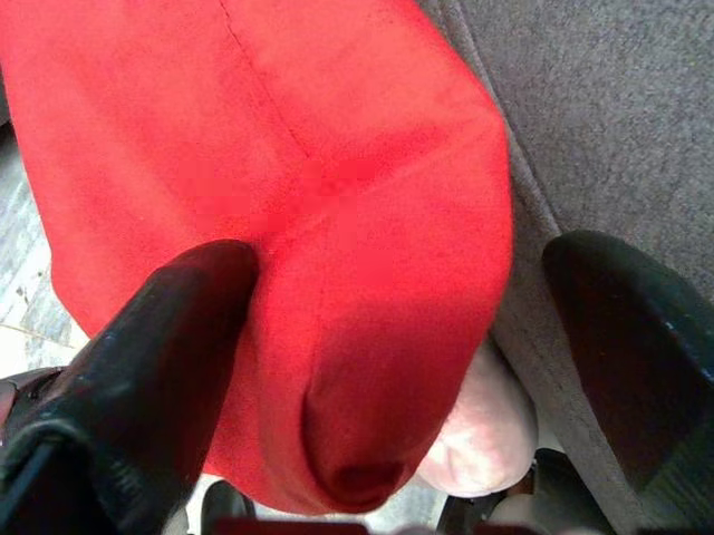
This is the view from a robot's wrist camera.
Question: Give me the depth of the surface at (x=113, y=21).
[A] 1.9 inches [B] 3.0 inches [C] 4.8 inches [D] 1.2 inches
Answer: [C] 4.8 inches

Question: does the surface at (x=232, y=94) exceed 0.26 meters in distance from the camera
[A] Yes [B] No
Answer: [B] No

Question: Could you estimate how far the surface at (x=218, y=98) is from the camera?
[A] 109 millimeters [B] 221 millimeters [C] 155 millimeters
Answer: [A] 109 millimeters

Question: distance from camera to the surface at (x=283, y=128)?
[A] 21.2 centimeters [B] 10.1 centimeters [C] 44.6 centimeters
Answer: [B] 10.1 centimeters

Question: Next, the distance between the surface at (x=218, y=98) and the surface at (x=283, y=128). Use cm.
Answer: 2.1 centimeters

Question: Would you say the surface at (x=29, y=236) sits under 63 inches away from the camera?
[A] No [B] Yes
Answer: [B] Yes

